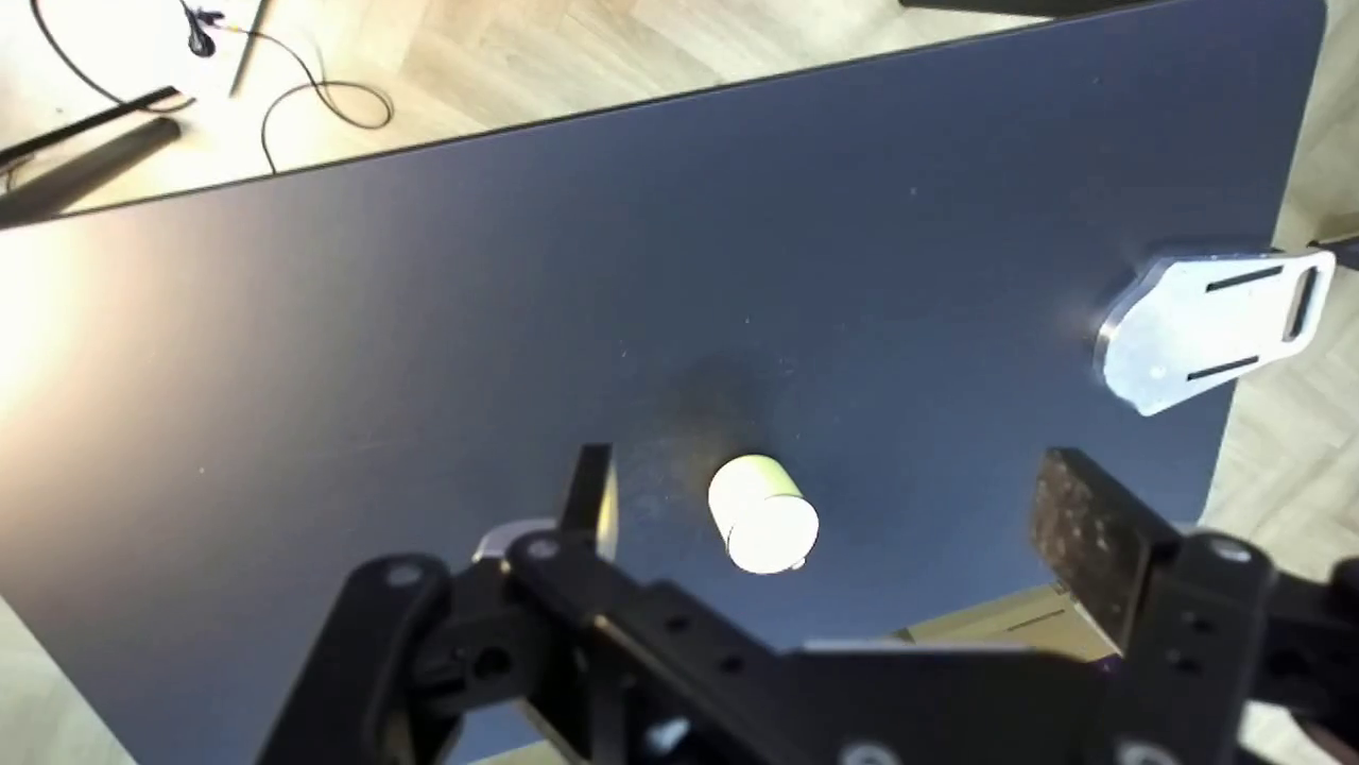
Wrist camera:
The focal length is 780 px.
depth reading for the silver metal plate at pixel (1200, 329):
873 mm
the yellow mug at pixel (760, 514) depth:
732 mm
the yellow mug at pixel (760, 514) grip opening:
85 mm
lens-to-black table at pixel (425, 320) distance:
658 mm
